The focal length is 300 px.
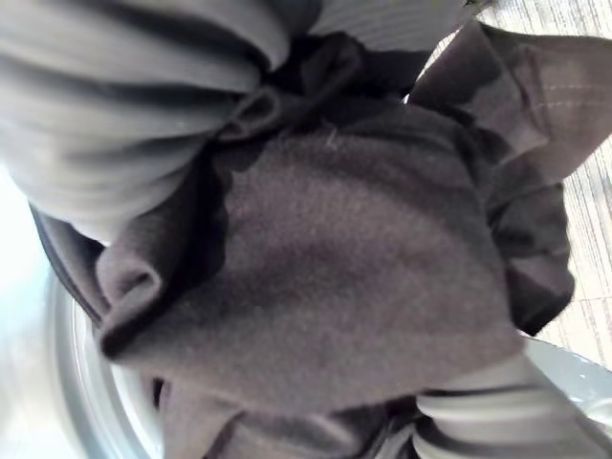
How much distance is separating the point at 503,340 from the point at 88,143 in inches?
3.99

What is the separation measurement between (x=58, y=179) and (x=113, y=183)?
0.013 m

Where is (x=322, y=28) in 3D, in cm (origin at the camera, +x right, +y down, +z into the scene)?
(0.8, -5.4, 7.6)

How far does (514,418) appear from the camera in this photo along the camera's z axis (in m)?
0.079

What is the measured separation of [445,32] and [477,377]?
0.084 m

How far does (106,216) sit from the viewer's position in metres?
0.067

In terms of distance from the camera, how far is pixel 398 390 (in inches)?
3.18

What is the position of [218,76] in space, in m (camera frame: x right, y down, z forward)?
(-0.013, -0.030, 0.055)

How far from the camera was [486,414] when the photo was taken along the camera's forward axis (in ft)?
0.267

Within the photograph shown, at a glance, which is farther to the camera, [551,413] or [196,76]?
[551,413]

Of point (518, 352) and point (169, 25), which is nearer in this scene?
point (169, 25)

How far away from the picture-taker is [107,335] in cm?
6.4

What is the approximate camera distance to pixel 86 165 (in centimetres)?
6.3

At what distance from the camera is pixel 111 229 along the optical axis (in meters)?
0.069

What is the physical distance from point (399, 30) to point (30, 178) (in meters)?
0.093

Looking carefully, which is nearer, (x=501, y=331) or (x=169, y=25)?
(x=169, y=25)

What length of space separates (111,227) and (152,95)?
31 mm

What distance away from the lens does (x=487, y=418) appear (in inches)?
3.22

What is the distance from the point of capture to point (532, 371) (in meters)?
0.075

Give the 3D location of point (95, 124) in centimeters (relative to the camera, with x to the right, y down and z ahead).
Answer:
(-3.8, -2.3, 5.8)

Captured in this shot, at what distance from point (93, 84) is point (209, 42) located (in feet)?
0.072
